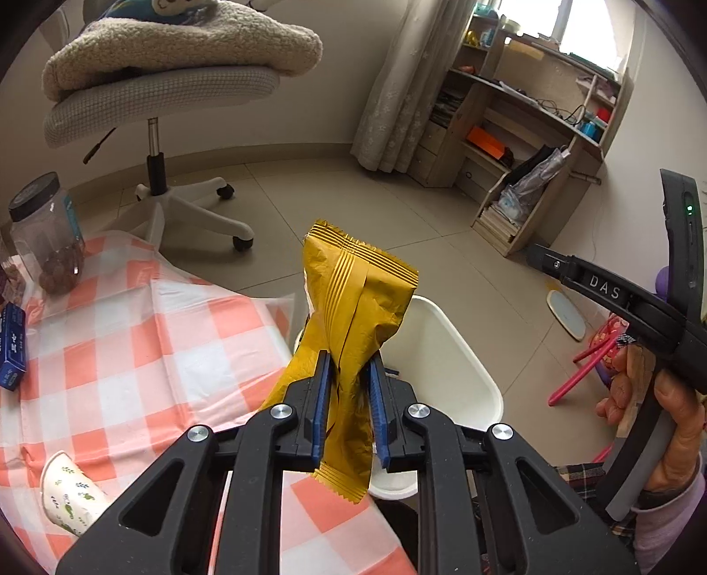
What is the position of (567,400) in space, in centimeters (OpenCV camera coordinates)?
(75.9, 37.2, 65.7)

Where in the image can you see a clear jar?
[47,235]

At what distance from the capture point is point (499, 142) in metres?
1.13

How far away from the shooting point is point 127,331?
243 mm

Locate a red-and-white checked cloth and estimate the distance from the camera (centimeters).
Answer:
[133,354], 23.0 centimeters

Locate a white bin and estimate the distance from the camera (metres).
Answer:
(446, 354), 0.383 metres

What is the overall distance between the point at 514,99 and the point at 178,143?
1599 millimetres

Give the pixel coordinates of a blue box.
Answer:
(11, 350)

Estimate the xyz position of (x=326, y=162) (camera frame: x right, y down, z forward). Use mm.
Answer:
(-114, -687, 1320)

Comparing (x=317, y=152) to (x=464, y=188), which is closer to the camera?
(x=317, y=152)

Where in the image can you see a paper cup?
(73, 496)

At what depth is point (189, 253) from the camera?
689 mm

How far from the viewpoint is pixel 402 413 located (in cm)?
7.6

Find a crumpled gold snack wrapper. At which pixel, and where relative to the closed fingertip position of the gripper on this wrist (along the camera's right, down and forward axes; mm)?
[358, 292], offset (4, -35, -21)

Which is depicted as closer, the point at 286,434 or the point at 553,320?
the point at 286,434

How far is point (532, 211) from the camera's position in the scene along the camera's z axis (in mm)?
953

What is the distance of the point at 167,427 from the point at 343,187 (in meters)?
1.15

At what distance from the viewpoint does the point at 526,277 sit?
42.76 inches

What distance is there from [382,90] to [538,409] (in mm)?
1402

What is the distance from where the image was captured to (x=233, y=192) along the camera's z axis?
2.949 feet

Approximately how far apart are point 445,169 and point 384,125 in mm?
500

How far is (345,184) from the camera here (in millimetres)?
1194

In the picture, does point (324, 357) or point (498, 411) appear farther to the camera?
point (498, 411)
